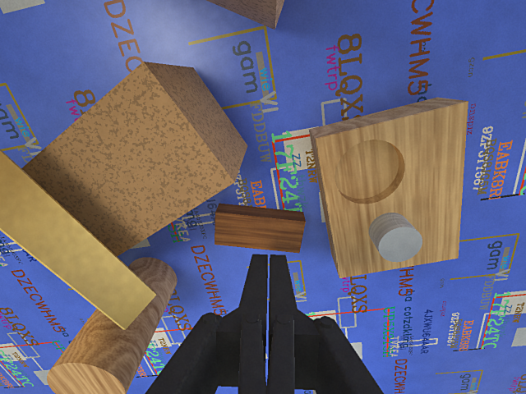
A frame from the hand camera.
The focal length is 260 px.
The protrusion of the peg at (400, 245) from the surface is 16mm.
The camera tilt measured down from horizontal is 65 degrees.
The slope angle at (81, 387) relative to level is 0 degrees.
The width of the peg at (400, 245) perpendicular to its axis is 23mm.
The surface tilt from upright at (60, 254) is 36 degrees.
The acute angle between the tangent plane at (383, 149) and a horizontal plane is 0 degrees.
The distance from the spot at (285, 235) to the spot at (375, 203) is 59mm.
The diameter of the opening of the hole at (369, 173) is 37mm.
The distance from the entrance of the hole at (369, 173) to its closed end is 7mm.
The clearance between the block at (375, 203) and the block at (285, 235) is 14mm.
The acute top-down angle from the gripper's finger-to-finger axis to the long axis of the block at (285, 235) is 5 degrees.
